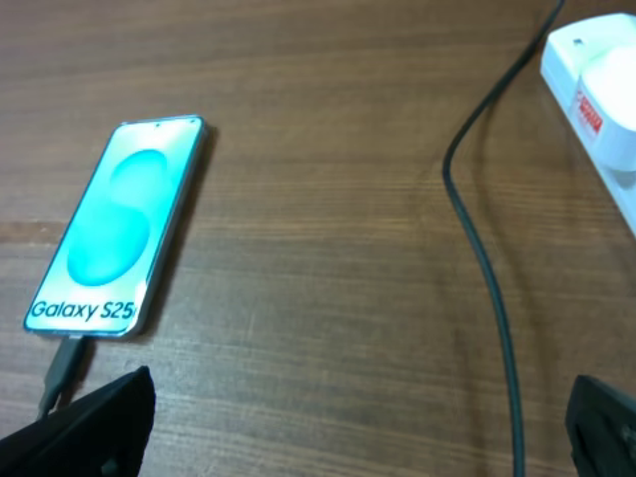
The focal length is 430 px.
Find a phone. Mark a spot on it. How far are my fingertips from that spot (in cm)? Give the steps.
Where the fingertips would meet: pixel (360, 394), depth ≈ 9.5 cm
Phone: pixel (96, 292), depth ≈ 22.1 cm
Forward = object depth - fingertip depth = 22.1 - 9.5 = 12.6 cm
Right of the fingertips ≈ -13.7 cm
Down from the fingertips ≈ -0.6 cm
Straight-line distance = sqrt(forward^2 + right^2 + down^2) = sqrt(12.6^2 + (-13.7)^2 + (-0.6)^2) = 18.6 cm
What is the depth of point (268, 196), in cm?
24.3
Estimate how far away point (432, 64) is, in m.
0.274
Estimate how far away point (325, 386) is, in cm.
18.5
